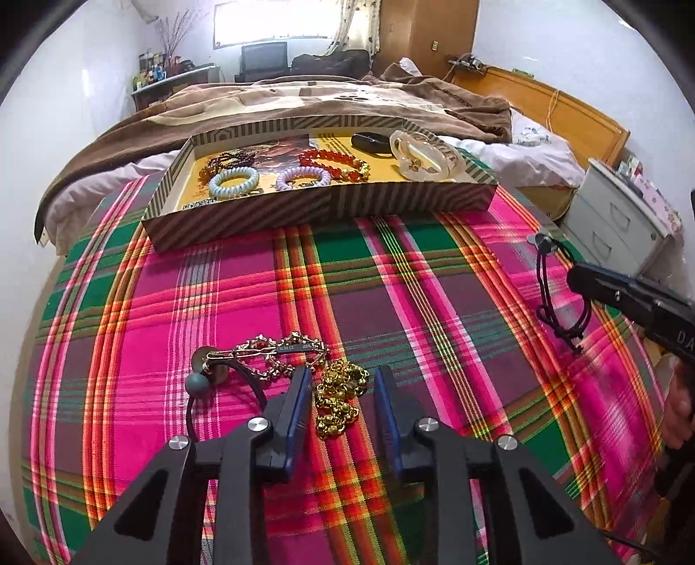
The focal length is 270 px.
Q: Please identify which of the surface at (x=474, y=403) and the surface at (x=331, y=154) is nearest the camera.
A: the surface at (x=474, y=403)
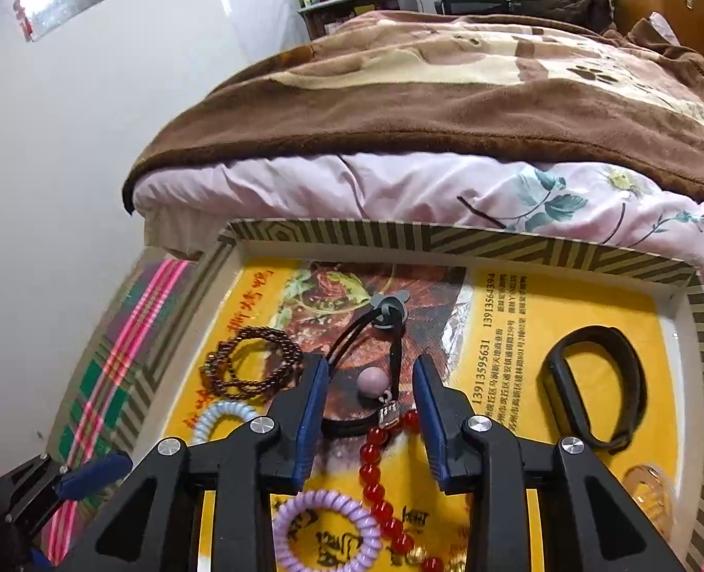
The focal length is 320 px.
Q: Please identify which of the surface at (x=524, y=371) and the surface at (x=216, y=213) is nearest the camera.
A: the surface at (x=524, y=371)
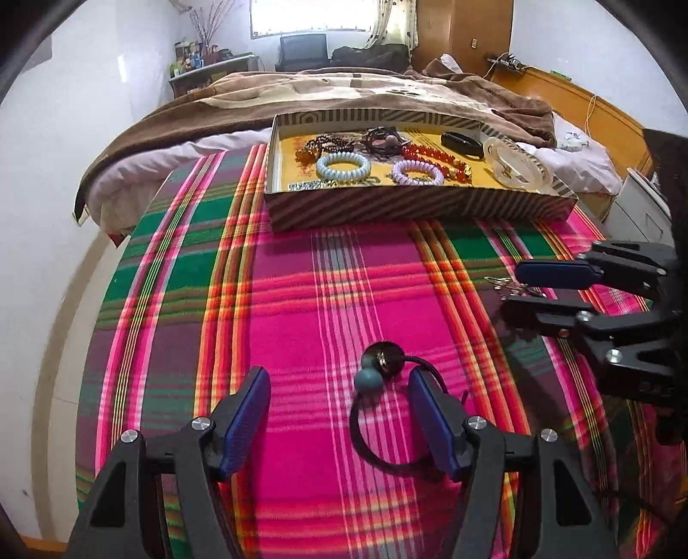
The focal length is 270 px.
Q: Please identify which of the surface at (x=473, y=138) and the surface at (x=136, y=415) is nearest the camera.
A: the surface at (x=136, y=415)
